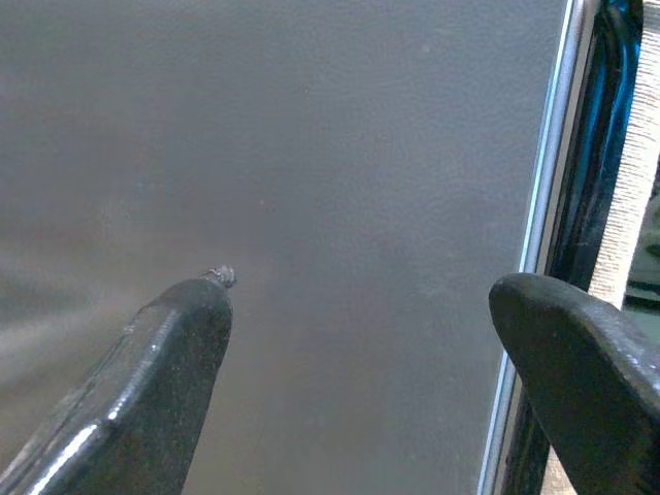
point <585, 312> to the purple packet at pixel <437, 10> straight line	not in this picture
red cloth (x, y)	not in the image
